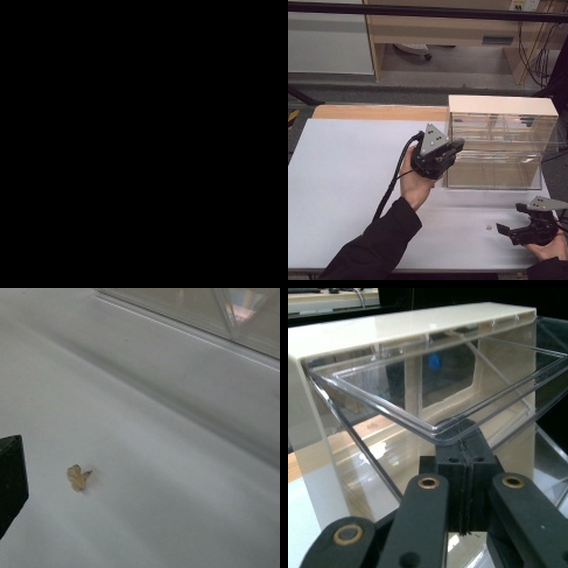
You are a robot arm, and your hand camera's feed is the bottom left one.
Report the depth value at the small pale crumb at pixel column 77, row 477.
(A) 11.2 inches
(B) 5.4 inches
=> (B) 5.4 inches
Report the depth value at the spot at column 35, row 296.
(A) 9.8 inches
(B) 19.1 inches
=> (A) 9.8 inches
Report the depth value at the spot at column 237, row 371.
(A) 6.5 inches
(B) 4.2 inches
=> (A) 6.5 inches
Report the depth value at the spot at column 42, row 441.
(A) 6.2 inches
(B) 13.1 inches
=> (A) 6.2 inches
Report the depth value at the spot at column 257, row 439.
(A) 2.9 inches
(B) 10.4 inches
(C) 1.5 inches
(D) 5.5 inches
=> (D) 5.5 inches
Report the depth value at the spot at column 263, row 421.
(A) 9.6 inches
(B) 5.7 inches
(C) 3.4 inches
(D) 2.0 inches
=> (B) 5.7 inches
